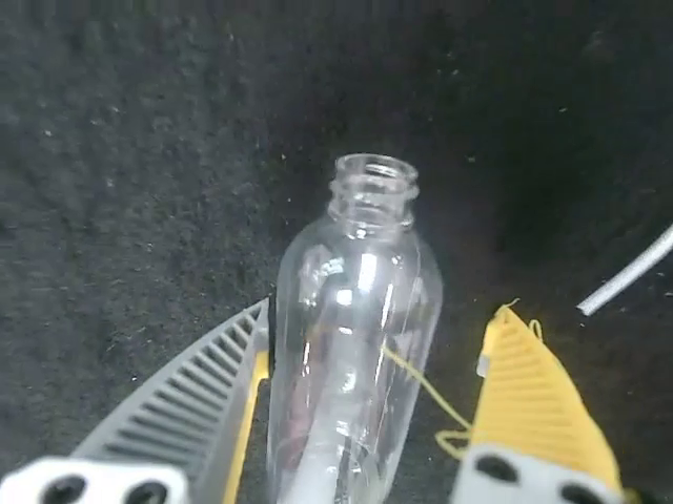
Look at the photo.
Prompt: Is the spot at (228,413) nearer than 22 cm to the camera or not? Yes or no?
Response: yes

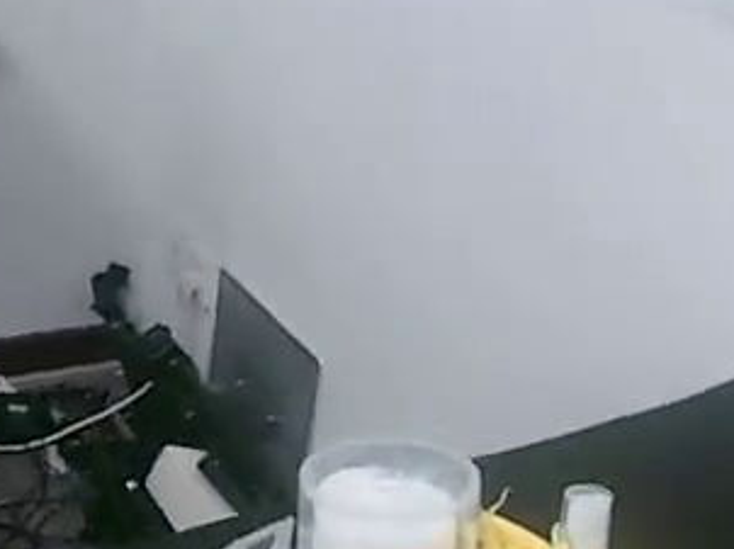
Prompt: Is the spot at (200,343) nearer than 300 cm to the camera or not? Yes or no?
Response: yes

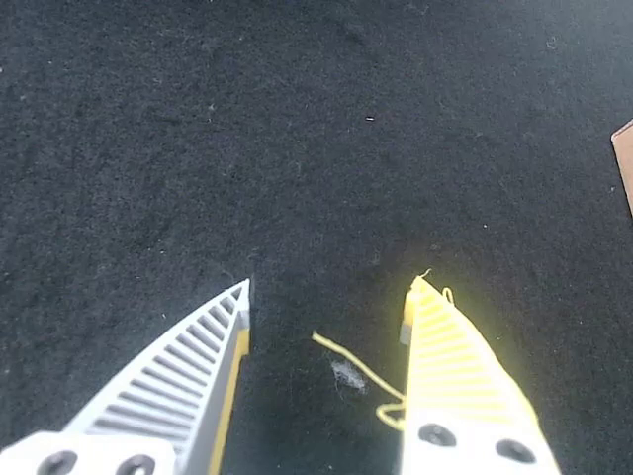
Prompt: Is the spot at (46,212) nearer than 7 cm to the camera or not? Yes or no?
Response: no

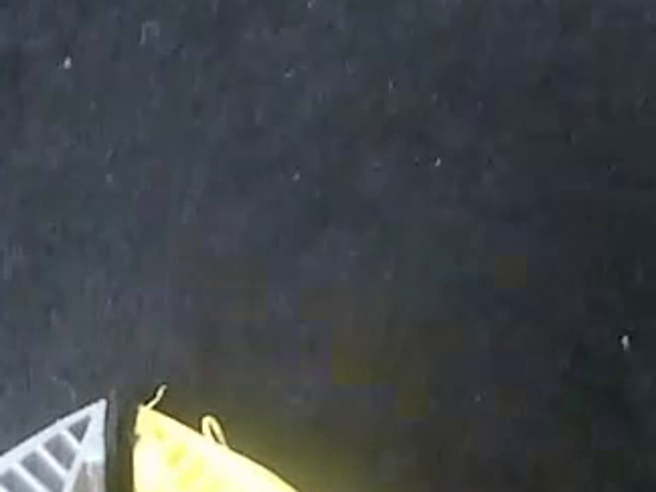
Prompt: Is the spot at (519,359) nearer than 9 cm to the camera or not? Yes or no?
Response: no

